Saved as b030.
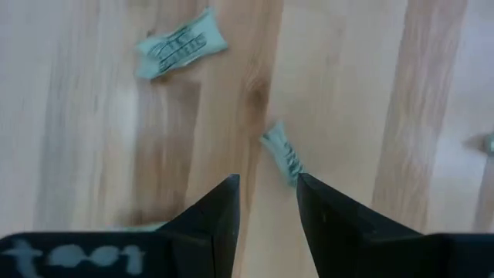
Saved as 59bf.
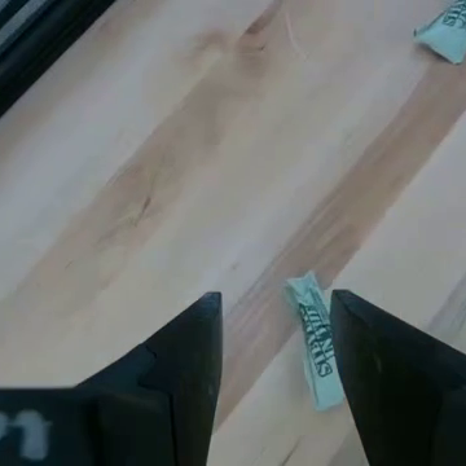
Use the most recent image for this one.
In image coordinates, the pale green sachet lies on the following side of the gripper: right.
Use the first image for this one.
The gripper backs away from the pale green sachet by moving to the right.
